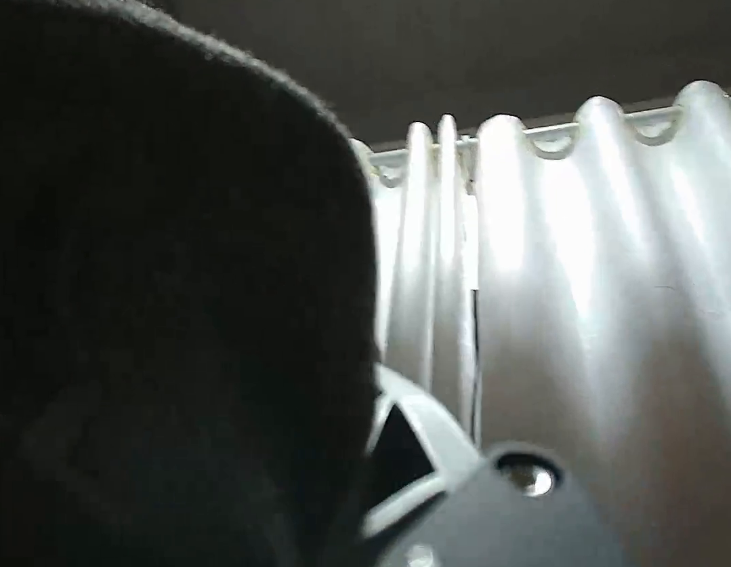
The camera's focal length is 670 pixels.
In the actual world, the point at x=492, y=378 is how far from the point at x=687, y=444? Roughly is fine. -> That's roughly 0.3 m.
Work out how far the point at x=579, y=349 is from the camera's viewpoint. Roughly is fine. -> Roughly 1.2 m from the viewpoint.
Depth to the point at x=492, y=378, please. Roughly is fine. -> It's 1.2 m away.
Find out if the point at x=467, y=93 is farther than 2 m from the camera -> Yes.
